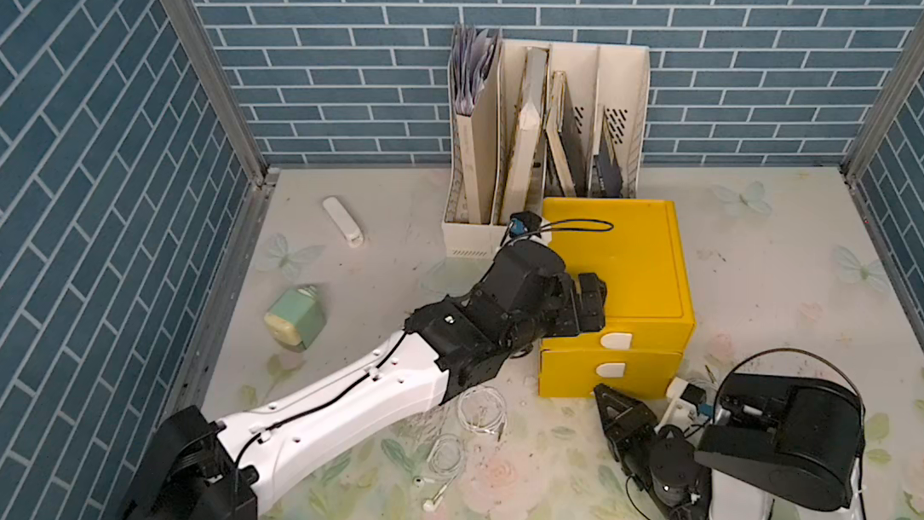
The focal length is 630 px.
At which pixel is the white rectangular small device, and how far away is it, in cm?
(352, 235), 109.5 cm
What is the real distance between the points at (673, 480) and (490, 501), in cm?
27.1
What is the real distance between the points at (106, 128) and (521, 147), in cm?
56.2
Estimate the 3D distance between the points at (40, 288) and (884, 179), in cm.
132.9
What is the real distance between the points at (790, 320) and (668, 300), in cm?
35.8
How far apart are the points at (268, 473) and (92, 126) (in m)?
0.618
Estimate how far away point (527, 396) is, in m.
0.930
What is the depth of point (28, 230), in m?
0.701
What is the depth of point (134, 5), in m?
0.896
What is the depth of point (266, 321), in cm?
93.5
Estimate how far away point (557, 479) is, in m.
0.860
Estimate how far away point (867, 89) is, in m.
1.136
